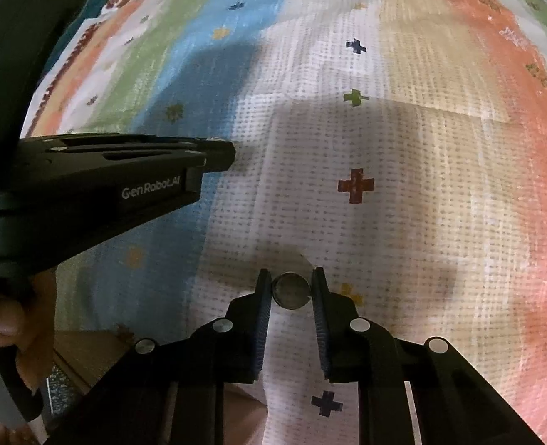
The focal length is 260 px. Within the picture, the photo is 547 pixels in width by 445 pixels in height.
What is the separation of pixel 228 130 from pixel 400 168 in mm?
111

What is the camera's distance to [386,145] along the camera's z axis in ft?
0.42

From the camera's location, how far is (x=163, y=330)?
0.465ft

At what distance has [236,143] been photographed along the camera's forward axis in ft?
0.52

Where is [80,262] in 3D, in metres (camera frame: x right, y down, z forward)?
(-0.170, 0.035, 0.176)

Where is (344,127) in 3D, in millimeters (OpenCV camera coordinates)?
(41, -56, 139)

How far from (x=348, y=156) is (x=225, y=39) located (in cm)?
17.9

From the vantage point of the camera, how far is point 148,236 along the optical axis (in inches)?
6.39

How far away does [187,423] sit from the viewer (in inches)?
1.68

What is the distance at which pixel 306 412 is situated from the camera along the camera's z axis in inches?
4.16

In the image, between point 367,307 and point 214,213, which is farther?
point 214,213

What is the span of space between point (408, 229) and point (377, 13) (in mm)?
199

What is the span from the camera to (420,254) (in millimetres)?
112

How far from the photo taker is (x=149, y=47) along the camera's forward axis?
0.793 feet

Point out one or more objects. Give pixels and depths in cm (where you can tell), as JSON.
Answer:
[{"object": "round silver ring", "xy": [291, 297]}, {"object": "brown box", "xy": [87, 356]}, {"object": "cloth", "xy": [421, 152], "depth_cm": 12.3}]

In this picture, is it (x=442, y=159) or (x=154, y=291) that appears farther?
(x=154, y=291)

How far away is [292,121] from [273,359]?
0.448ft
